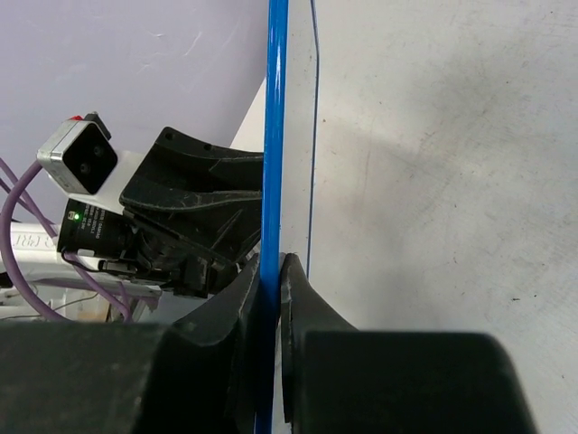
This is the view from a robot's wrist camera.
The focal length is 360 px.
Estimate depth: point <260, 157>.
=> That's 26.6 centimeters.
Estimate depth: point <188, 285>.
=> That's 52.1 centimeters.
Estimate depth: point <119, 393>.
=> That's 3.2 centimeters.
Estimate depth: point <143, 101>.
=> That's 69.7 centimeters.
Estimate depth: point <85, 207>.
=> That's 30.9 centimeters.
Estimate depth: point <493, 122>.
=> That's 35.6 centimeters.
